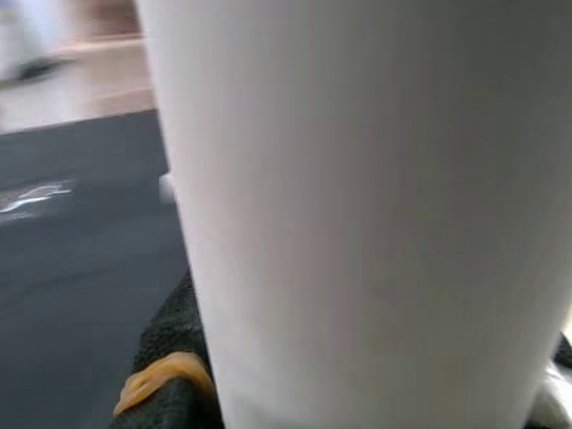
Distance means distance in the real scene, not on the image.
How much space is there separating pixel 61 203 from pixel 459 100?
429 mm

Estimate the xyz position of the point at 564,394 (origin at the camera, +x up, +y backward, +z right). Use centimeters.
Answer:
(-2.8, -6.3, 4.3)

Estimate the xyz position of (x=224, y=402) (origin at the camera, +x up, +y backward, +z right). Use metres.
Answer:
(-0.029, -0.065, -0.009)

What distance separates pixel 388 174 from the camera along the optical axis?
0.042 meters

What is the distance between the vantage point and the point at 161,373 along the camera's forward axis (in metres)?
0.064

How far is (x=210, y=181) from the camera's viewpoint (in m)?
0.050

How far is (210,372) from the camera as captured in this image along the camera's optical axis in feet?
0.213

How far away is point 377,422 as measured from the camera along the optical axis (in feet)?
0.199

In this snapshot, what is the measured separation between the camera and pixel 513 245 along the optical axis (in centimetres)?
4.6

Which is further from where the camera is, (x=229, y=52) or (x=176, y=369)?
(x=176, y=369)

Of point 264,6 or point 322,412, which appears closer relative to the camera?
point 264,6

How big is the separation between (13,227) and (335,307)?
40.7 centimetres

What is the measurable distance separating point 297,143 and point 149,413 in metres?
0.046

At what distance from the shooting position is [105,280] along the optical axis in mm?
311

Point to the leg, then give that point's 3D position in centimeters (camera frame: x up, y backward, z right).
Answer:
(379, 193), at (0.2, -4.3, 1.0)

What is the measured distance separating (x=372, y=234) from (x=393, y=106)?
0.014 metres

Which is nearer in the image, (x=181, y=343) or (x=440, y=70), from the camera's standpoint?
(x=440, y=70)

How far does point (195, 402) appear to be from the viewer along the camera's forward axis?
2.51 inches
